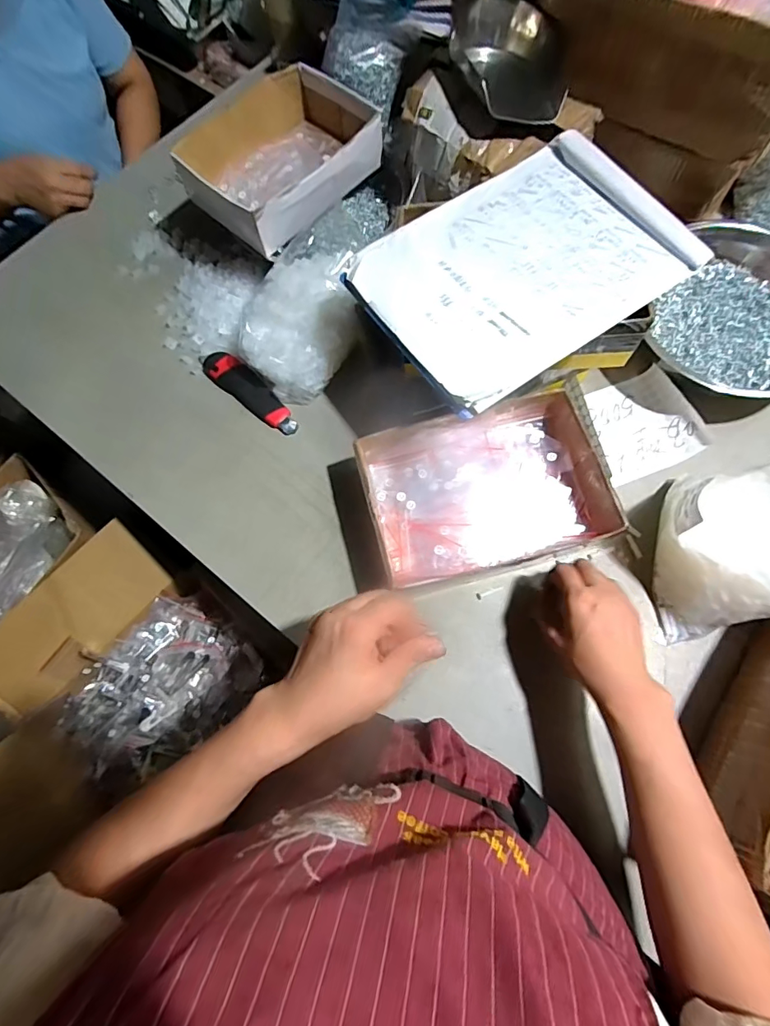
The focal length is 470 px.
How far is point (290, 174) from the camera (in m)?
0.593
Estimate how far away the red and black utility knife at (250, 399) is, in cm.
61.8
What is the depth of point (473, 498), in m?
0.498
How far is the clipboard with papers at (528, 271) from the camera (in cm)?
47.6
